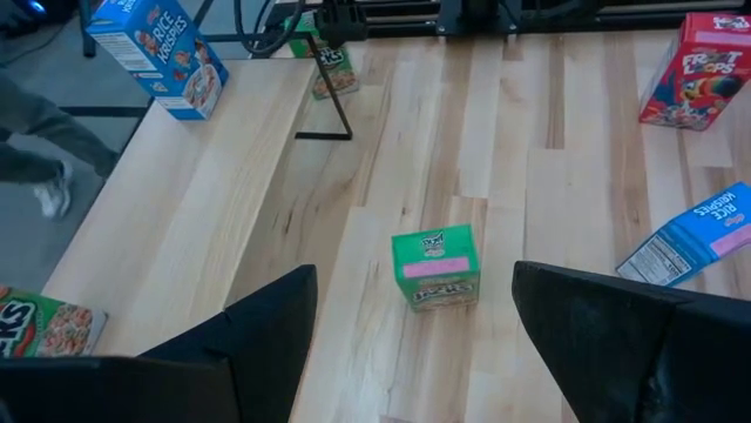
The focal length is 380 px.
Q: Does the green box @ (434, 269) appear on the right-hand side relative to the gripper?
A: yep
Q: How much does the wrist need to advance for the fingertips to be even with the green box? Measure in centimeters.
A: 18.9 cm
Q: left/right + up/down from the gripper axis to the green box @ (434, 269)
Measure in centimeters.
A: right 3.6 cm / down 9.7 cm
